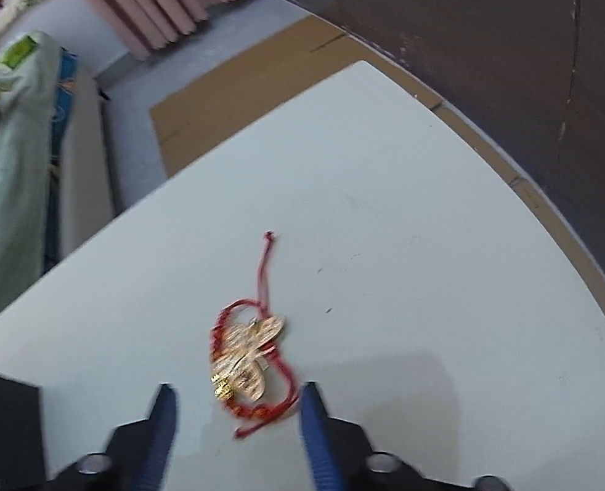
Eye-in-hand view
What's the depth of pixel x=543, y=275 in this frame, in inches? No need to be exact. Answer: 6
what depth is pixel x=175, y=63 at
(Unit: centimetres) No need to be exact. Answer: 134
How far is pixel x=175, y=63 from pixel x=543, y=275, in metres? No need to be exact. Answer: 1.54
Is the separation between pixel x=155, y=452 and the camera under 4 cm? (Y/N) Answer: N
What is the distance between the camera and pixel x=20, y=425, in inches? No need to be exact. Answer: 7
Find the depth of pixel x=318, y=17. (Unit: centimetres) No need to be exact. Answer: 117
